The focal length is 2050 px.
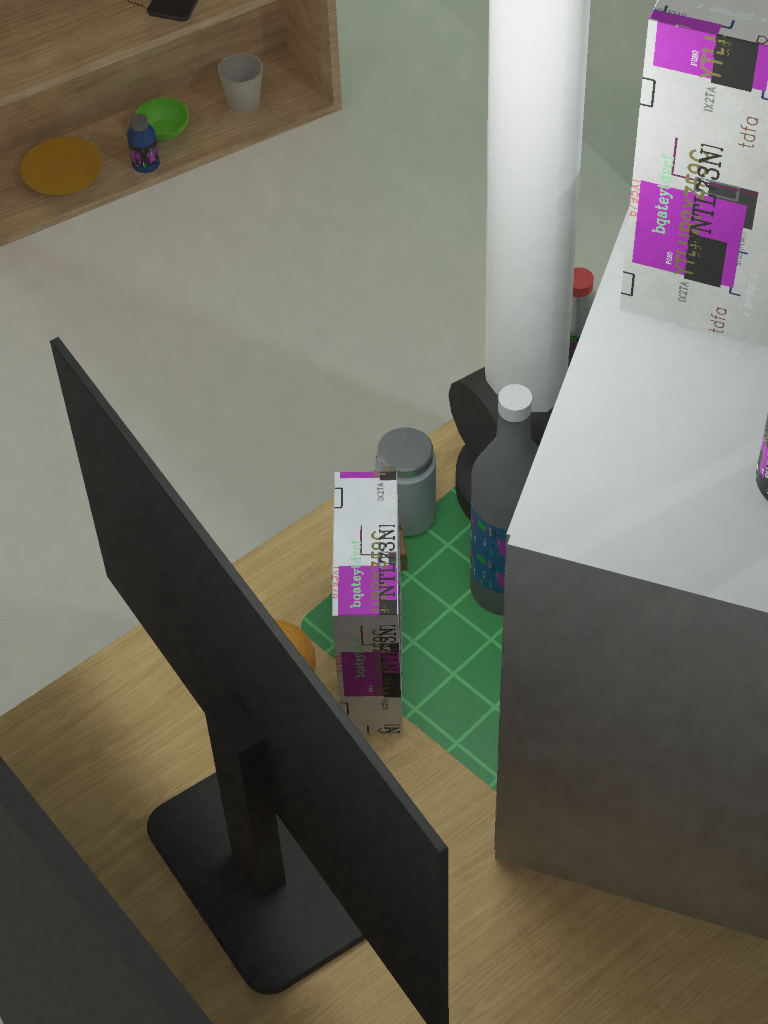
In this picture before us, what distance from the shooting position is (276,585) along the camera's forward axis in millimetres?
2076

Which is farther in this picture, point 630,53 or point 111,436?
point 630,53

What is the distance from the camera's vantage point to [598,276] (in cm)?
345.3

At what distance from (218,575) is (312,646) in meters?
0.460

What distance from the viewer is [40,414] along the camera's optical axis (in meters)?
3.310

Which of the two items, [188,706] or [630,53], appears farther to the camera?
[630,53]

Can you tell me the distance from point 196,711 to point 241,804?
0.269m

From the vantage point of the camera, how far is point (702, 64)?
1383mm

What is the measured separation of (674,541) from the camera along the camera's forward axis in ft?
4.842

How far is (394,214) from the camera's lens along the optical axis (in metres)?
3.549

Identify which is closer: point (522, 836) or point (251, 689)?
point (251, 689)

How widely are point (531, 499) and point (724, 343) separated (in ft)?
0.700

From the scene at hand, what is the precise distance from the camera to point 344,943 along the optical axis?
6.024ft

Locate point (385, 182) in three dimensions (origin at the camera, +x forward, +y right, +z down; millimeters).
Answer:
(3595, 3, -579)

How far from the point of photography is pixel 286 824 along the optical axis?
1.749 meters

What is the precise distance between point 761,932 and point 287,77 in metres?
2.293

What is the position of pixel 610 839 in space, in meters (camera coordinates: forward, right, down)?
(1.785, 0.198, 0.286)

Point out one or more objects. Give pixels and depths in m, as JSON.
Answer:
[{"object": "jar", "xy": [412, 476], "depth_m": 2.022}, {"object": "box", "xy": [368, 599], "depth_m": 1.810}]
